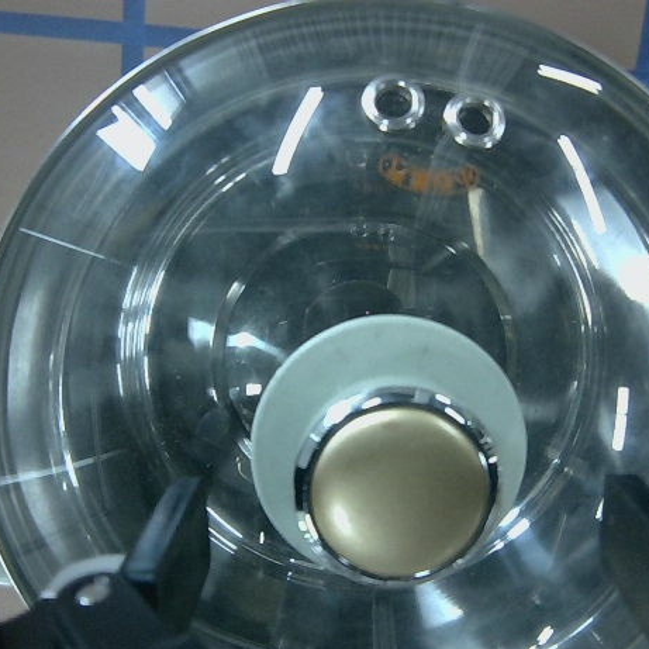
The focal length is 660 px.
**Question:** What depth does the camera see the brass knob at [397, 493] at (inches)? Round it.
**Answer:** 5

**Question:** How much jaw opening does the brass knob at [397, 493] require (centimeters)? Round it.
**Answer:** 4

